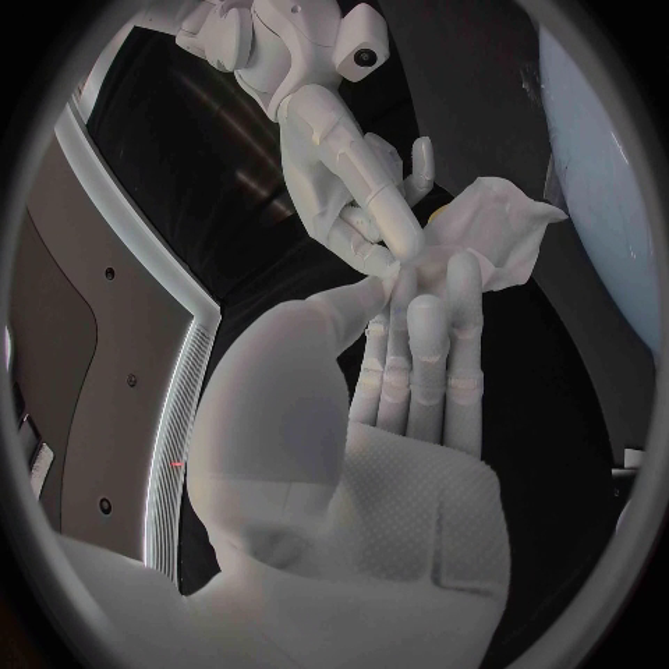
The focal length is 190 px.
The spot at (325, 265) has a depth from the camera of 100.9 cm.
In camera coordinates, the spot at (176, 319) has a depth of 105.0 cm.
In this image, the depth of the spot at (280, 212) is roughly 103.9 cm.
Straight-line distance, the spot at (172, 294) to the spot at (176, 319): 15.1 cm.
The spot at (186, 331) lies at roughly 111.2 cm from the camera.
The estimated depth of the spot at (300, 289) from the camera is 104.0 cm.
